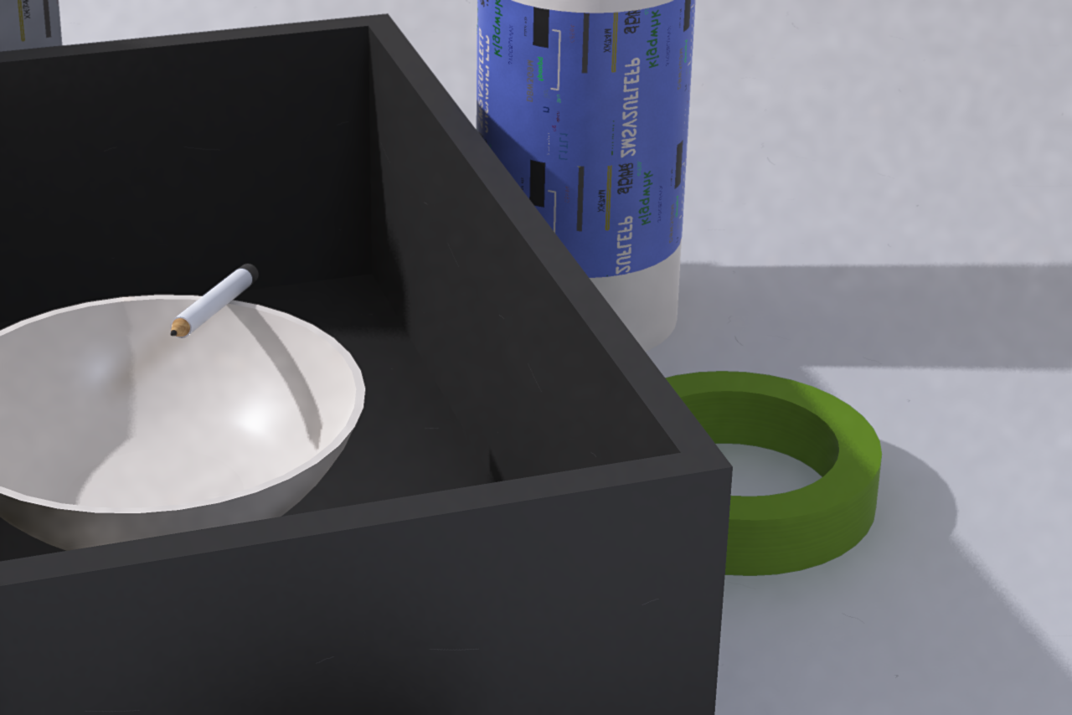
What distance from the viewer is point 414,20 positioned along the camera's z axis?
131.7 cm

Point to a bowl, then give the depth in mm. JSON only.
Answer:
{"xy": [166, 419], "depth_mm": 827}

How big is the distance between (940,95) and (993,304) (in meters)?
0.238

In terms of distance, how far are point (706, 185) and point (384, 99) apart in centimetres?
21.9

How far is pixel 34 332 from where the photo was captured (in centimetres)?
81.6

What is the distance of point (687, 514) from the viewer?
2.238 ft

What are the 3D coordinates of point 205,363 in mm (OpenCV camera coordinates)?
(-118, 2, 832)

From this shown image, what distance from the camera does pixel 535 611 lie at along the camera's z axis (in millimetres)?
681

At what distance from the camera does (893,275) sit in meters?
1.053

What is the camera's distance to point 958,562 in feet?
2.797

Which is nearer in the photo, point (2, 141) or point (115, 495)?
point (115, 495)

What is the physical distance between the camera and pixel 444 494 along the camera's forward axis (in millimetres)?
663

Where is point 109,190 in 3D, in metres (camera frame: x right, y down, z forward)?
(-0.179, -0.070, 0.978)

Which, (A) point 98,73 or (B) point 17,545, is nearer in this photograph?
(B) point 17,545

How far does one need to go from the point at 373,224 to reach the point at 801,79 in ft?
1.077

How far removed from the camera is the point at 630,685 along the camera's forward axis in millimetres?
706

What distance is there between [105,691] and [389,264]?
38.4cm
